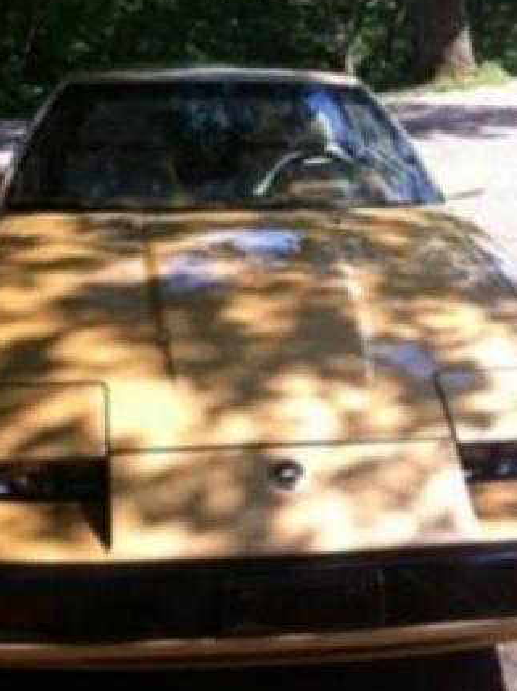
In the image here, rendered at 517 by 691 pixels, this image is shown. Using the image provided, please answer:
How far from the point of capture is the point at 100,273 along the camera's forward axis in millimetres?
3800

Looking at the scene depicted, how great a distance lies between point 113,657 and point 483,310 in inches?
51.9

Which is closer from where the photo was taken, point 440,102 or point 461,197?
point 461,197

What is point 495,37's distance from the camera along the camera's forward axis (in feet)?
91.3

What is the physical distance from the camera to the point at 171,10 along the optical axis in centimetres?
2142

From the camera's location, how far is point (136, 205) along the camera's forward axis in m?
4.50

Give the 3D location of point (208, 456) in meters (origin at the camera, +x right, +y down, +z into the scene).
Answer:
(-0.10, 0.23, 3.02)

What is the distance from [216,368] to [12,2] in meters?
17.5

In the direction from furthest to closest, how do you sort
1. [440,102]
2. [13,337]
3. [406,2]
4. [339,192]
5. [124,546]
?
[406,2] → [440,102] → [339,192] → [13,337] → [124,546]

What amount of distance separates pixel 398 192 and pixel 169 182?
740mm

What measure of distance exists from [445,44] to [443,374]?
18.5 meters

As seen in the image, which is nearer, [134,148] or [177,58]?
[134,148]

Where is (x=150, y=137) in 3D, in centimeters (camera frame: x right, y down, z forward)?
(-36, -68, 473)

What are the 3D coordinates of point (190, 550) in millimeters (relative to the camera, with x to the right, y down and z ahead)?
(-132, 399, 2846)

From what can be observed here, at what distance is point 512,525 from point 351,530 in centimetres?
34

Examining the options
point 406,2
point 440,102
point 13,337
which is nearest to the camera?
point 13,337

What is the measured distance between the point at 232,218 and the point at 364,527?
1649mm

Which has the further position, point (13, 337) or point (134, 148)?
point (134, 148)

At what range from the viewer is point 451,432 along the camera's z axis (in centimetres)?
311

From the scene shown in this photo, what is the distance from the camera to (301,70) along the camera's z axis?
17.3 ft

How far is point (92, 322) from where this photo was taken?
347 centimetres

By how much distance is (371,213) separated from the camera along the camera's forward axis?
4.44 meters

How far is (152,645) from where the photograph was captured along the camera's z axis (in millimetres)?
2846
